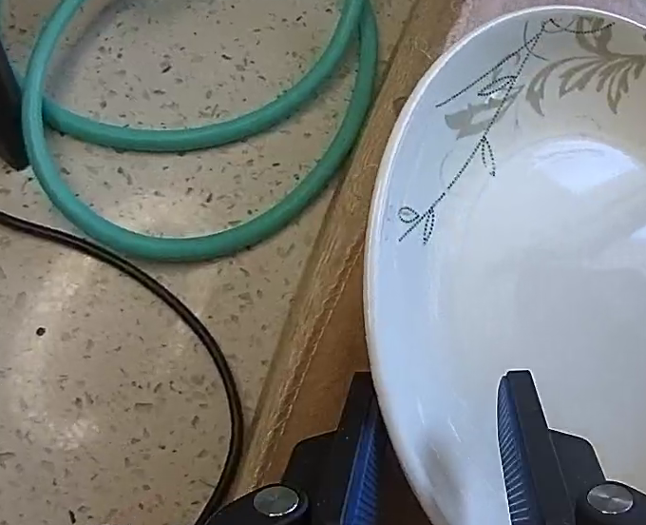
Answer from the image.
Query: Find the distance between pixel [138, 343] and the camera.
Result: It's roughly 15.8 cm from the lens.
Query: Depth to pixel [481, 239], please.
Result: About 14.6 cm from the camera.
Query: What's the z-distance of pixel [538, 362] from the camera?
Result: Pixel [538, 362] sits about 14.5 cm away.
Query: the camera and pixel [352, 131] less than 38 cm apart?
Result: yep
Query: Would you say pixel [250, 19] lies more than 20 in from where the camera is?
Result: nope
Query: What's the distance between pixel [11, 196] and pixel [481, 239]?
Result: 13.7 cm
